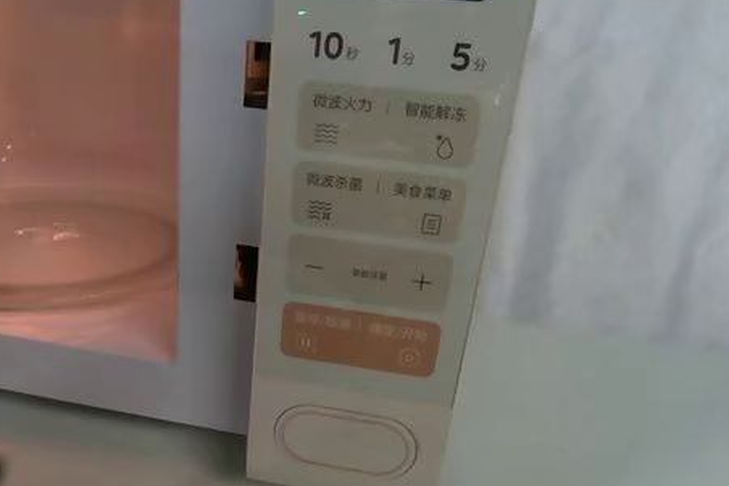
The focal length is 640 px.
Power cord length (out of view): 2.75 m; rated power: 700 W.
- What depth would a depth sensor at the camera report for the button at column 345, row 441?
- Approx. 258 mm
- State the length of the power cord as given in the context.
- The power cord is 2.75 m long.
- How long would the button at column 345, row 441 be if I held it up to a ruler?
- Approx. 58 mm
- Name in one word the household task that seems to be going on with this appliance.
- Microwaving
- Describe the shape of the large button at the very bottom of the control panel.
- It is a wide oval with rounded ends.
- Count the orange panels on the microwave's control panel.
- One orange panel.
